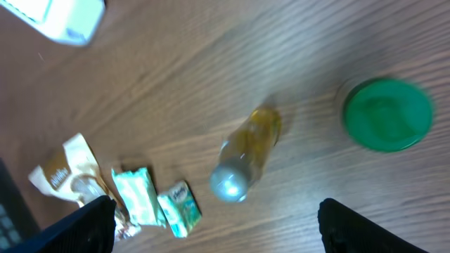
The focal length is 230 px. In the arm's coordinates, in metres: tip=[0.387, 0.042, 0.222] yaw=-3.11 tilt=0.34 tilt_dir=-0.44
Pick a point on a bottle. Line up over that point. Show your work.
Bottle: pixel (247, 146)
Where the gripper would land: (276, 106)
Error right in the picture: about -0.012 m
Error up in the picture: about -0.015 m
Picture right, in the arm's axes = (cos(yaw), sin(yaw)) = (cos(-3.11), sin(-3.11)) = (-1.000, -0.032)
Picture up, in the arm's axes = (-sin(yaw), cos(yaw)) = (0.032, -1.000)
Move = error right * picture right + error up * picture up = -0.012 * (-1.000, -0.032) + (-0.015) * (0.032, -1.000) = (0.012, 0.015) m
New position = tip + move = (0.387, 0.042) + (0.012, 0.015) = (0.399, 0.057) m
Distance to move = sqrt(0.012^2 + 0.015^2) = 0.019 m
Lined up before the move (within 0.02 m)? 0.019 < 0.02, so yes
